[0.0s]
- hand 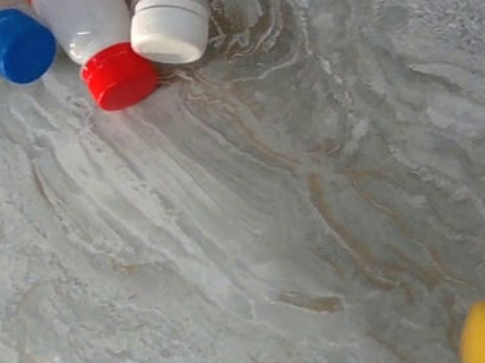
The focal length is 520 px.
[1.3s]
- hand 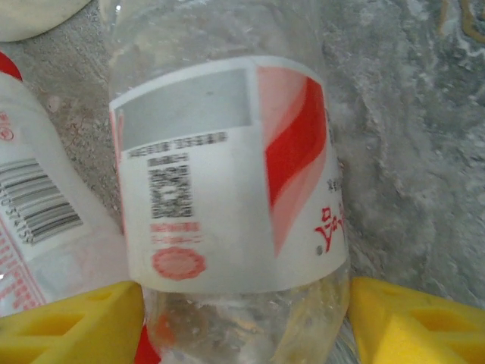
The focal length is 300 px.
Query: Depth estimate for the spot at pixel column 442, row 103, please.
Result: 0.107 m
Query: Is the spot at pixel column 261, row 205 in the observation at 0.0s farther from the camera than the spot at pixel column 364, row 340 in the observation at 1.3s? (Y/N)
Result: Y
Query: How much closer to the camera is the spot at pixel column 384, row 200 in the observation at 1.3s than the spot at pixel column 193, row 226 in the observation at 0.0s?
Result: 0.110 m
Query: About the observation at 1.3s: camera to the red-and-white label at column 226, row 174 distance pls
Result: 0.064 m
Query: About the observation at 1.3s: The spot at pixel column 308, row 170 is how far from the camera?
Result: 0.069 m
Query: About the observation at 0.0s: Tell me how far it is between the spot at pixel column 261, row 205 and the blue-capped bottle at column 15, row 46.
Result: 0.126 m
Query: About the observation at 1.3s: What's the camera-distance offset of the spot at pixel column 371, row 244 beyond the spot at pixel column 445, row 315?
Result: 0.041 m
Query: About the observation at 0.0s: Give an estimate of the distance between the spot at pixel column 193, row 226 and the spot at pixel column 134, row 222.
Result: 0.027 m
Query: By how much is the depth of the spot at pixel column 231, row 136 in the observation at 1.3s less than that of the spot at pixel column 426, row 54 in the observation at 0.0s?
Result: 0.146 m
